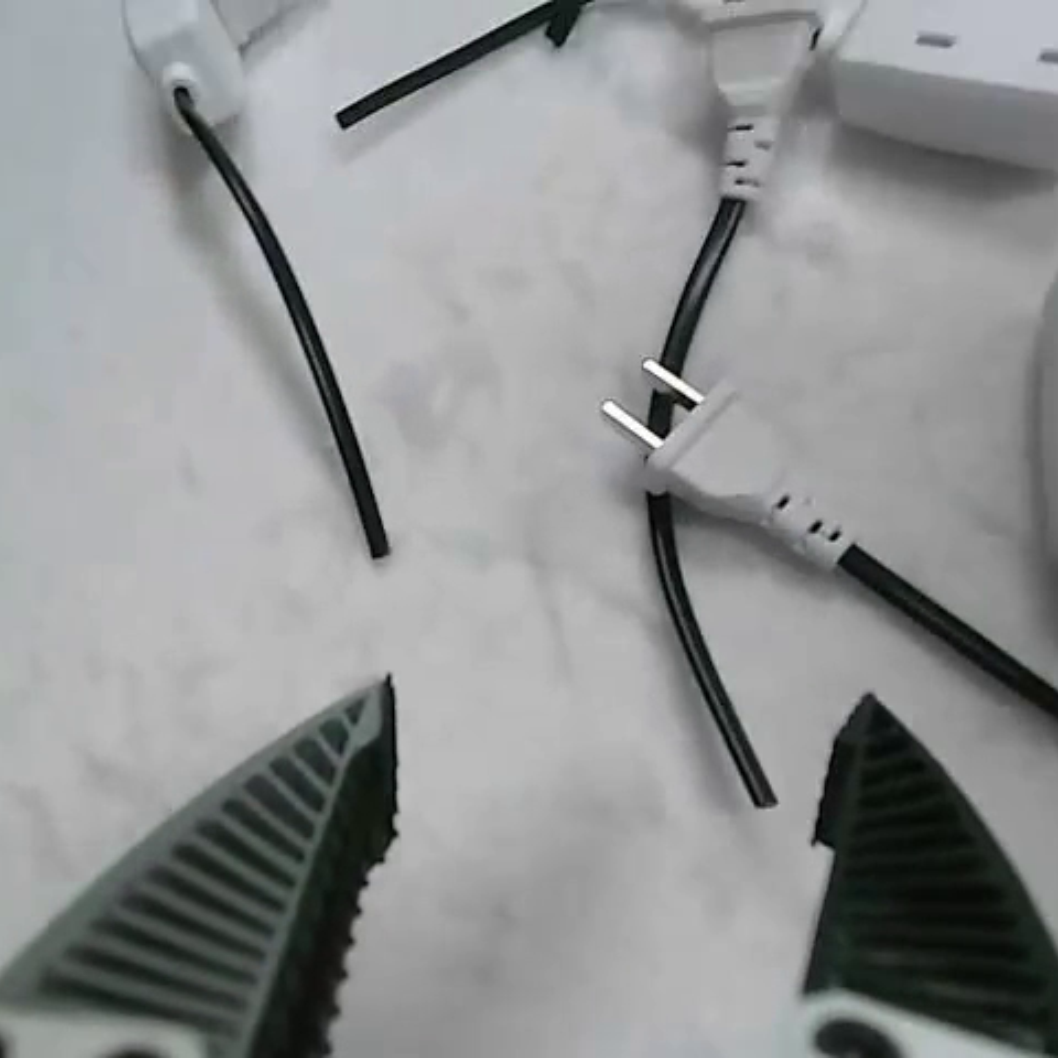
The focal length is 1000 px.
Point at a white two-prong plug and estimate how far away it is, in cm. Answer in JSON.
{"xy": [721, 461], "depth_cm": 17.5}
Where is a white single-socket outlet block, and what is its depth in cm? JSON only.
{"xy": [1015, 82], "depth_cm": 16.3}
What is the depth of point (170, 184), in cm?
24.5
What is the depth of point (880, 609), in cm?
17.0
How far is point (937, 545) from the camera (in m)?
0.169
